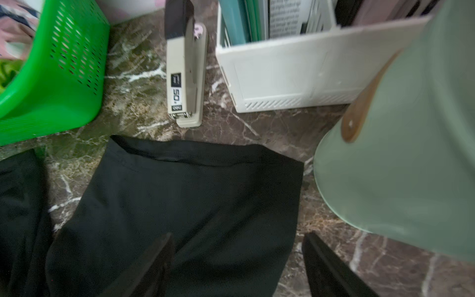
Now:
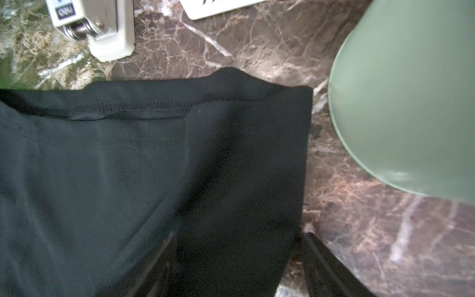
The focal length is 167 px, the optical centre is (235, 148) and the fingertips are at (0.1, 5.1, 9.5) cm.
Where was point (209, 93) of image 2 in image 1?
[245, 156]
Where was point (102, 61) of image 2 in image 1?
[180, 127]
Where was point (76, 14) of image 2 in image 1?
[182, 110]
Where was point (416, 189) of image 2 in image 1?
[363, 228]
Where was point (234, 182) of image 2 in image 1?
[255, 211]
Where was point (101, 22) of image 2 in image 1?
[191, 112]
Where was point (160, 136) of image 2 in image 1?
[212, 176]
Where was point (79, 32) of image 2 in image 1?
[177, 115]
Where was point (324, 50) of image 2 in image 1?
[312, 140]
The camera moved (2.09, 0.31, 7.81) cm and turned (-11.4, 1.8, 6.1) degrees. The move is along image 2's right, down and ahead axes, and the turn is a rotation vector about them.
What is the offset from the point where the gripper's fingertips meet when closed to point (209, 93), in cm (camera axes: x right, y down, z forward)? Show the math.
Match in image 1: (245, 156)
Lens distortion: small
Corrected for the turn = (245, 156) rotated by (11.4, -1.8, -6.1) degrees = (239, 122)
Parallax in x = 239 - 209 = 30 px
Pixels from centre = 239 - 235 = 4 px
Depth = (focal length * move right - pixels from centre * move ahead) / parallax = (167 * 2.09 - 4 * 7.81) / 30 = (349.03 - 31.24) / 30 = 317.79 / 30 = 10.6 cm
Right of the camera ~ -1.7 cm
Down from the camera ~ -3.3 cm
Offset = (right, down, depth) - fingertips = (-1.7, -3.3, 10.6) - (0.1, 5.1, 9.5) = (-1.8, -8.4, 1.1) cm
Is that point where the fingertips would close? no
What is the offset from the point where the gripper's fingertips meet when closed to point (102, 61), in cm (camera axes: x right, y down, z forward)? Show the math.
Match in image 1: (180, 127)
Lens distortion: small
Corrected for the turn = (180, 127) rotated by (11.4, -1.8, -6.1) degrees = (168, 98)
Parallax in x = 168 - 102 = 66 px
Pixels from centre = 168 - 235 = -67 px
Depth = (focal length * move right - pixels from centre * move ahead) / parallax = (167 * 2.09 - (-67) * 7.81) / 66 = (349.03 - (-523.27)) / 66 = 872.3 / 66 = 13.2 cm
Right of the camera ~ -10.6 cm
Down from the camera ~ -6.5 cm
Offset = (right, down, depth) - fingertips = (-10.6, -6.5, 13.2) - (0.1, 5.1, 9.5) = (-10.7, -11.6, 3.7) cm
Is that point where the fingertips would close? no
